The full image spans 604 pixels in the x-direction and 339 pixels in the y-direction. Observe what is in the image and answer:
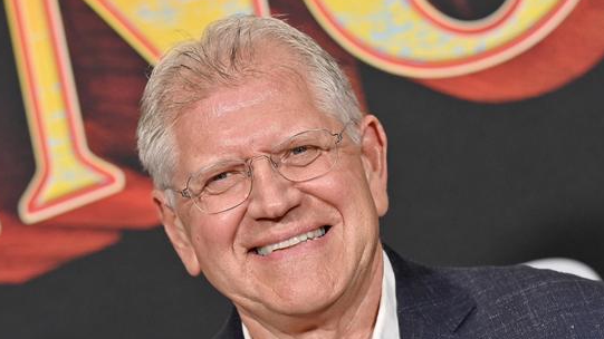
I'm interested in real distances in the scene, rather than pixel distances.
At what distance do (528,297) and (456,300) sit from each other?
17 centimetres

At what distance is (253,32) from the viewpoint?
13.8 feet

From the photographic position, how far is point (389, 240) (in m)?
5.75

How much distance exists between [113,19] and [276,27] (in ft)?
4.49

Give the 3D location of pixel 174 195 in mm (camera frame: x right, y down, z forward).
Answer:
(-252, 52, 4269)

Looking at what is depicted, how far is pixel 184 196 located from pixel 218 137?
21 centimetres

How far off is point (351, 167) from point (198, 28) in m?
1.63

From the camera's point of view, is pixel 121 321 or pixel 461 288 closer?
pixel 461 288

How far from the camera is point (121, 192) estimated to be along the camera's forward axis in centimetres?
557

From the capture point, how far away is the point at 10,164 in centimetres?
543

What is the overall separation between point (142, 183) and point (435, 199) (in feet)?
2.59

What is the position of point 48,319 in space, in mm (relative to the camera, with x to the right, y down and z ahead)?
(-654, 387, 5551)

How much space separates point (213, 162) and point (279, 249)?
8.0 inches

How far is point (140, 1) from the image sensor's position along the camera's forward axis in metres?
5.59

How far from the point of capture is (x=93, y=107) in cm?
551

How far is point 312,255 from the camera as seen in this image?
4.00m

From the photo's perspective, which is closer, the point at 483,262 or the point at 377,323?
the point at 377,323

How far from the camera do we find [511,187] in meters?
5.72

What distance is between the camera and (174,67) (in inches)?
163

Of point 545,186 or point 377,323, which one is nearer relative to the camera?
point 377,323

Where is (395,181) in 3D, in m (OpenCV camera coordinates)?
(0.25, 0.03, 5.74)
